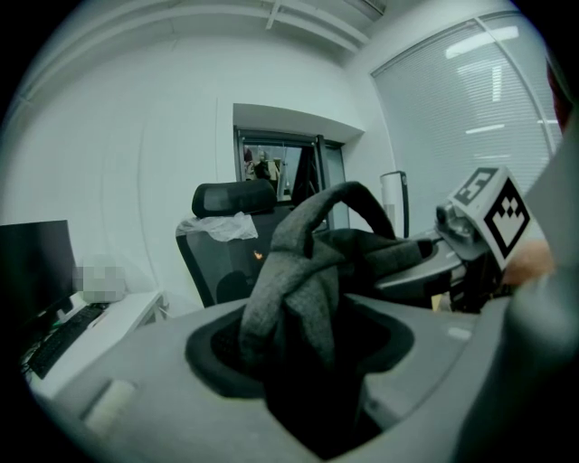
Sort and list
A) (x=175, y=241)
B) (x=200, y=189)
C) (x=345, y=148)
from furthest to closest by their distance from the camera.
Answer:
(x=345, y=148)
(x=175, y=241)
(x=200, y=189)

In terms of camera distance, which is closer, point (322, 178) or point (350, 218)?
point (322, 178)

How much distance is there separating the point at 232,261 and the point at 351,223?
1517mm

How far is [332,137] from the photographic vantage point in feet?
4.293

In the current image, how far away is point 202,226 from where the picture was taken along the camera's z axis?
0.537m

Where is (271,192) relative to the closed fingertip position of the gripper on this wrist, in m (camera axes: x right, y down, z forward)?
(-0.120, -0.244, 0.557)

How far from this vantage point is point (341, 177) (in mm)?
1608

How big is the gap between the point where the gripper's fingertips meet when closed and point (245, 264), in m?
0.534

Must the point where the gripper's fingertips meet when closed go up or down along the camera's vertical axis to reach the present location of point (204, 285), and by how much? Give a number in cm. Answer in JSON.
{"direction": "down", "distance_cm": 18.6}

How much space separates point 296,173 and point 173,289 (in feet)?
4.744

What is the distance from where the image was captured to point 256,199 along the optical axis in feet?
2.154

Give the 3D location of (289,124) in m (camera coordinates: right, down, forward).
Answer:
(-0.046, -0.943, 1.039)

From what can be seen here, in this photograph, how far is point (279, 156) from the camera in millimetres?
1253

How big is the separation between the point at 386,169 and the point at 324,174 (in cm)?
62.3

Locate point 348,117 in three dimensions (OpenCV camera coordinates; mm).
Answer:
(553, -1147, 1097)

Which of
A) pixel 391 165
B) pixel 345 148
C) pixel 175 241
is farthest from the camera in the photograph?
pixel 345 148

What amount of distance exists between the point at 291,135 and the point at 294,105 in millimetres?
323

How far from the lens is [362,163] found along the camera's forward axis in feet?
4.431

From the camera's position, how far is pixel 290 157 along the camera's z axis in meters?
1.310

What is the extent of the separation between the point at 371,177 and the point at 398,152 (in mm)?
378

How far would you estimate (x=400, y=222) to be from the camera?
0.667 meters

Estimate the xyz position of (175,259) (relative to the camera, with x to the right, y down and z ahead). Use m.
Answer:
(-0.709, 0.182, 0.659)

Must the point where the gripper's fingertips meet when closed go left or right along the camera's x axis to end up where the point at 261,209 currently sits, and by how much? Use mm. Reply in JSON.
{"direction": "left", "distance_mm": 175}

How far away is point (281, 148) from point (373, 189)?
3.408 ft

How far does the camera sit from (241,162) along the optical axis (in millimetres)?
1007

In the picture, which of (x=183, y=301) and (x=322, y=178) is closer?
(x=183, y=301)

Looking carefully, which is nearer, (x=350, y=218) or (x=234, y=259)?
(x=234, y=259)
